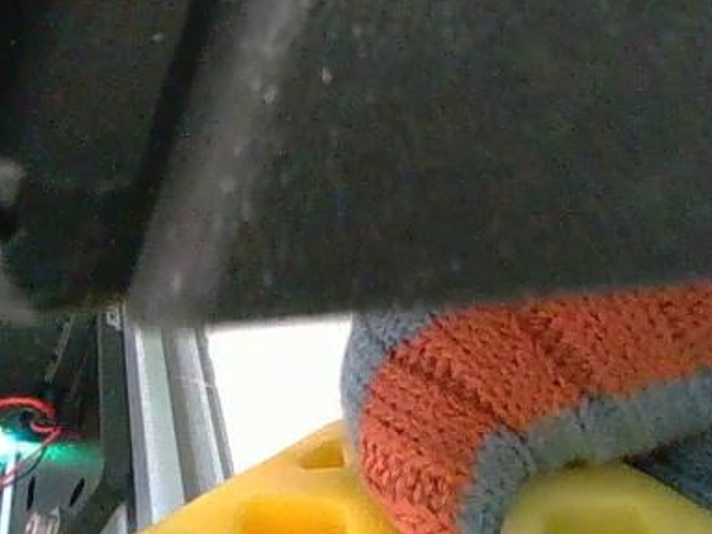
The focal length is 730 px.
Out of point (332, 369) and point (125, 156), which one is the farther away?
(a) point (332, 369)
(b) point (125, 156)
(a)
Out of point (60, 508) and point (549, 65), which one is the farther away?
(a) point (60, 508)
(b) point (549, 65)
(a)
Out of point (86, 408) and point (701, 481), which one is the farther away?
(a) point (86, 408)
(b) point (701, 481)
(a)
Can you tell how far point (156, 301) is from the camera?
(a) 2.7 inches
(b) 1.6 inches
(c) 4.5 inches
(b)
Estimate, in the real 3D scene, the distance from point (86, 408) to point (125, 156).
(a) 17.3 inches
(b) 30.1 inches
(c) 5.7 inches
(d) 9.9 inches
(d)
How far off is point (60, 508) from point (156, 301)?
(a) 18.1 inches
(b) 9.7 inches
(b)
